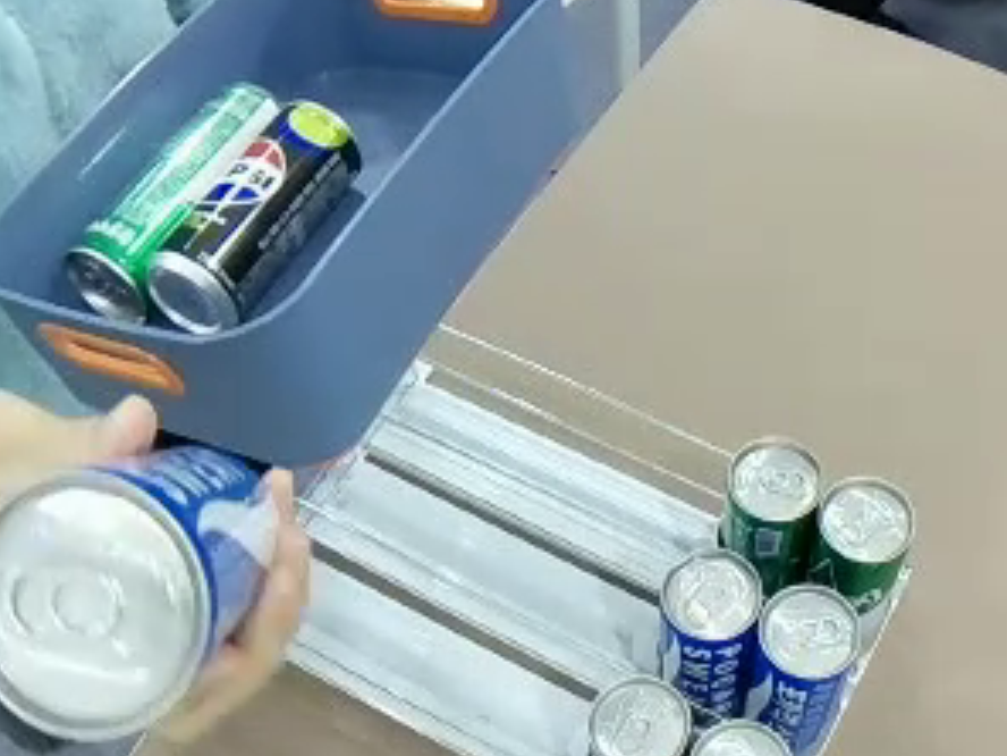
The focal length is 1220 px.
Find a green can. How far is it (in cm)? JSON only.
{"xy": [770, 475], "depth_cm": 64.7}
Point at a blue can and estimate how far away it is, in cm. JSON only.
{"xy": [709, 594], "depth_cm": 61.4}
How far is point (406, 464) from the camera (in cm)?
80.6
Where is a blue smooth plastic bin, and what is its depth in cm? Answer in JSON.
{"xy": [430, 195], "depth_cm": 51.7}
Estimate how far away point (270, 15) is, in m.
0.600
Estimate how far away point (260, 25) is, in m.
0.598
